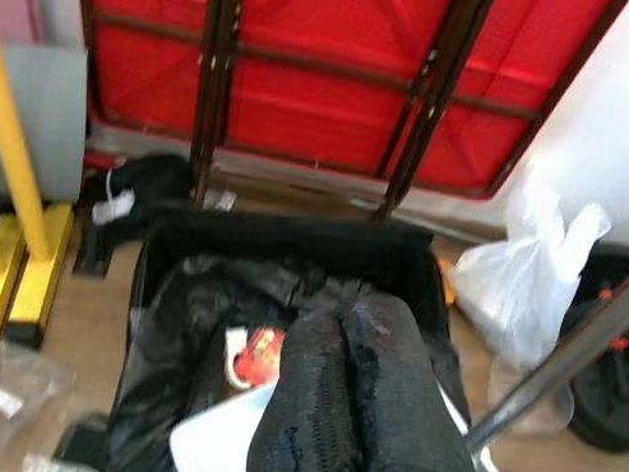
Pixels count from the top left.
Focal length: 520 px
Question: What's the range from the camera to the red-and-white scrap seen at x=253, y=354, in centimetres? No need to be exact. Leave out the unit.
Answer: 84

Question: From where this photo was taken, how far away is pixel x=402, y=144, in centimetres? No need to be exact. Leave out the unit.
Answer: 106

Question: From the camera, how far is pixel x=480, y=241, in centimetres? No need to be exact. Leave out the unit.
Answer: 131

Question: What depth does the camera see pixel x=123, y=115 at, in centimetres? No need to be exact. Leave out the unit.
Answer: 104

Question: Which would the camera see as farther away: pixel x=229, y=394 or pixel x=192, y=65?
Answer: pixel x=192, y=65

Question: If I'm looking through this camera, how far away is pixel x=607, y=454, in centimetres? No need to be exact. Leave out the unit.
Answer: 106

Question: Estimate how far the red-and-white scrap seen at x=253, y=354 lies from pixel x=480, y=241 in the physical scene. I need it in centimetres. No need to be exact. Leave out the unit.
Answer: 72

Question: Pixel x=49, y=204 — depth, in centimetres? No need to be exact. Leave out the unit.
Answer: 107

